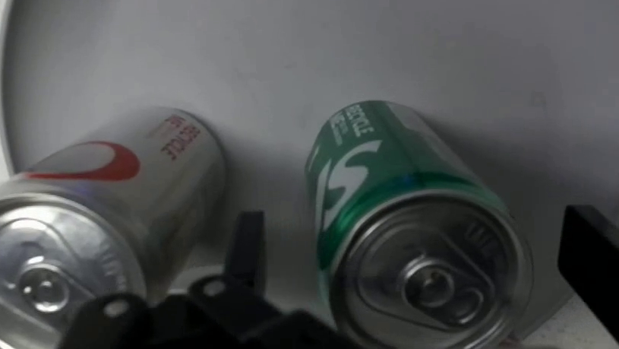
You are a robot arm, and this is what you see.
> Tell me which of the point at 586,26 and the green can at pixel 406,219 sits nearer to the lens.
green can at pixel 406,219
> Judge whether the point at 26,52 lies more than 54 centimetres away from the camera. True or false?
False
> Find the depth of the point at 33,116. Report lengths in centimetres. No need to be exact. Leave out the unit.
23
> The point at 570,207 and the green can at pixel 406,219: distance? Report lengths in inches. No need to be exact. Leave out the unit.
2
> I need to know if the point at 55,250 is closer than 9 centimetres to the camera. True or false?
False
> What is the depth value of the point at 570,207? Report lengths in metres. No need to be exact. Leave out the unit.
0.16
